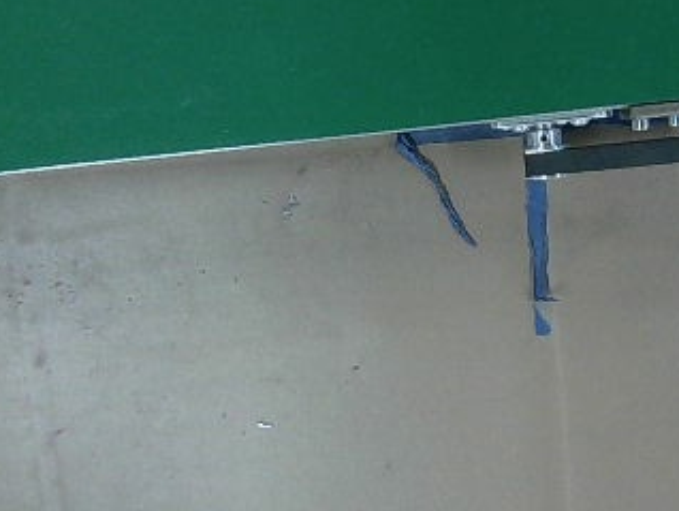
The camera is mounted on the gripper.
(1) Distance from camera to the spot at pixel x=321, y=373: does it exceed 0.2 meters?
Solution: yep
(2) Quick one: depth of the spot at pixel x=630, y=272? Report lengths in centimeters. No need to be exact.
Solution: 47 centimeters
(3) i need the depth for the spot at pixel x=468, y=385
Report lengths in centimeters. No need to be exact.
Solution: 48 centimeters
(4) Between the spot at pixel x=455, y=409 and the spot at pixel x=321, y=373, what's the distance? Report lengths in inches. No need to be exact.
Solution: 3 inches
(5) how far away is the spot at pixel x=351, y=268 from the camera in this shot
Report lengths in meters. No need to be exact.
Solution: 0.48 meters
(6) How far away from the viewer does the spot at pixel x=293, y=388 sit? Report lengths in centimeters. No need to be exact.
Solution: 49 centimeters
